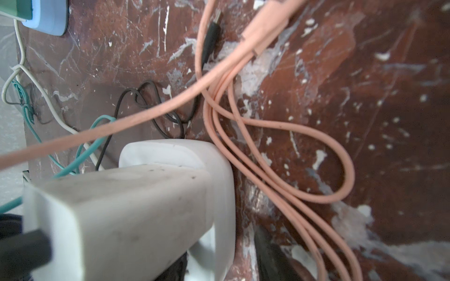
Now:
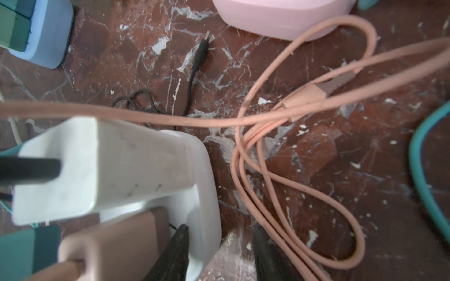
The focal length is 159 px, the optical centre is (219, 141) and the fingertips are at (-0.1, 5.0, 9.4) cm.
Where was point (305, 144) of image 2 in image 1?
[313, 45]
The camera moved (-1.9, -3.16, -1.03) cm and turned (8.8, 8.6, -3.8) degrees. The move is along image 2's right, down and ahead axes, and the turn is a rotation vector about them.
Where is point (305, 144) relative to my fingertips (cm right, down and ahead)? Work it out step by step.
In image 1: (313, 45)
Lens distortion: small
Corrected for the turn = (313, 45) rotated by (-8.8, -8.6, 3.8) degrees = (283, 86)
Disparity in y = 86 - 144 = -58 px
Pixels from centre = 86 - 141 = -55 px
Depth = (focal length * move down - pixels from centre * move ahead) / disparity = (159 * (-3.16) - (-55) * (-1.03)) / (-58) = (-502.44 - 56.65) / (-58) = -559.09 / (-58) = 9.6 cm
Right of the camera = (x - centre x) * depth / focal length = (305 - 219) * 9.6 / 159 = 5.2 cm
Down from the camera = (y - centre y) * depth / focal length = (144 - 141) * 9.6 / 159 = 0.2 cm
From the fingertips = (right, down, depth) - fingertips = (5.2, 0.2, 9.6) - (-0.1, 5.0, 9.4) = (5.3, -4.8, 0.2) cm
Between the fingers? no
